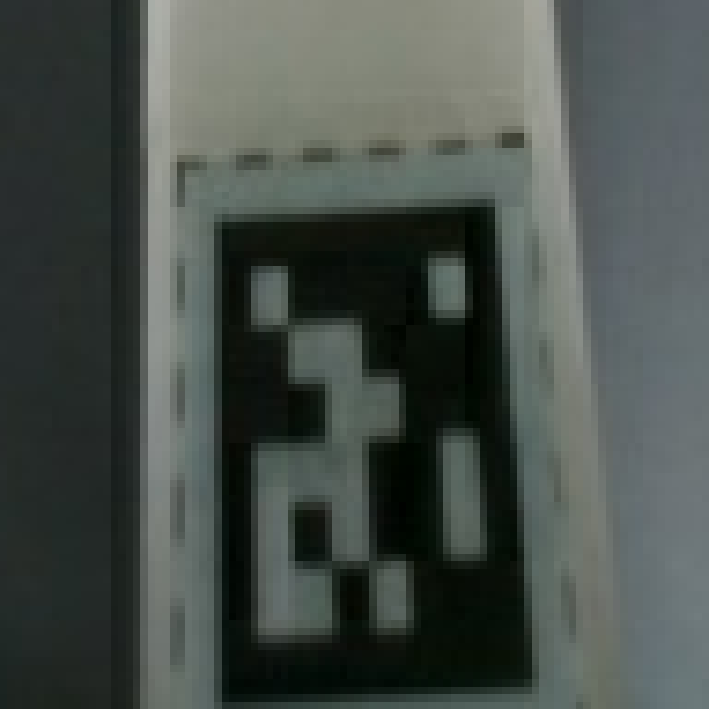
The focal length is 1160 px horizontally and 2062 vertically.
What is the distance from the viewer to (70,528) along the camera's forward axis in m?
0.34

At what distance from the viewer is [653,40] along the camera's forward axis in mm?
264

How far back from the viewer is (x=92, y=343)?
0.993 feet

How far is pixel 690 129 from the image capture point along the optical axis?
0.916ft

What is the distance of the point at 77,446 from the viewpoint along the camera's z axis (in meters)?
0.32

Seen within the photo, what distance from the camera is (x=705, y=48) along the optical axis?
10.50 inches

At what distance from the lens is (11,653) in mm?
377

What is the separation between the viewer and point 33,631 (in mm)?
372
